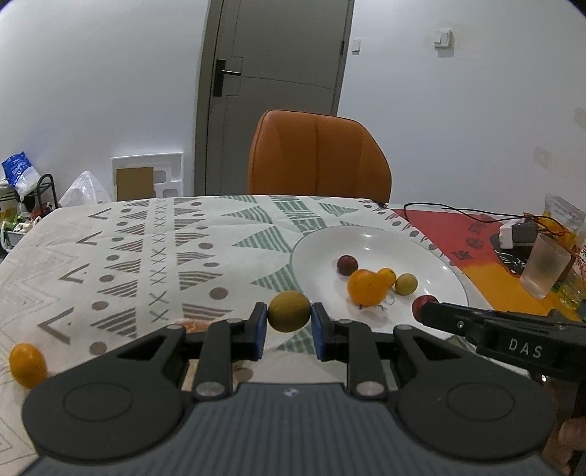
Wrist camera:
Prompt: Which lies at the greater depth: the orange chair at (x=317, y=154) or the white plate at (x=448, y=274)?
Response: The orange chair.

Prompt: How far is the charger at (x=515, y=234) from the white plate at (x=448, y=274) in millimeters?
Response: Around 375 millimeters.

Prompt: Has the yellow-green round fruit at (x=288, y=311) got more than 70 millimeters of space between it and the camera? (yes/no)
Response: Yes.

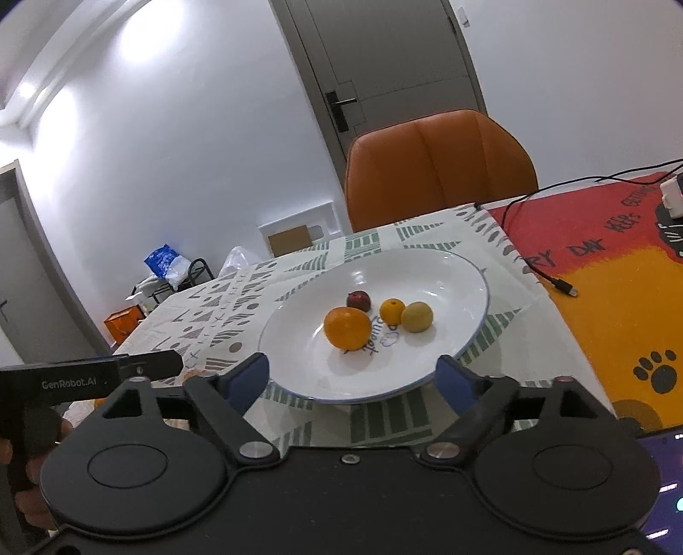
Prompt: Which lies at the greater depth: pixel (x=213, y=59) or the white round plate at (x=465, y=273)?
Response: Pixel (x=213, y=59).

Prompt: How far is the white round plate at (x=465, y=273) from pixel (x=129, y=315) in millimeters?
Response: Around 2581 millimeters.

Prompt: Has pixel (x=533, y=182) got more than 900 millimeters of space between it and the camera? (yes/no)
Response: No.

